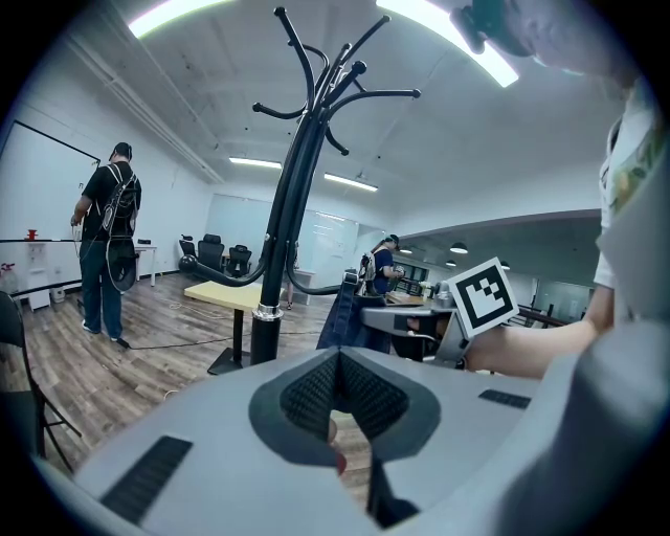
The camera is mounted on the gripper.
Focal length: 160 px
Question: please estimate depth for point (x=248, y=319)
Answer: 209.6 cm

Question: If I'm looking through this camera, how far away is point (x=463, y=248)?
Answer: 345.1 cm

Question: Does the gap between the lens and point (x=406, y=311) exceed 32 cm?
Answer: no

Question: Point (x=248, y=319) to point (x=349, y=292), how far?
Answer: 240.1 cm

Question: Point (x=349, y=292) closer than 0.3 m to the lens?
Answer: yes

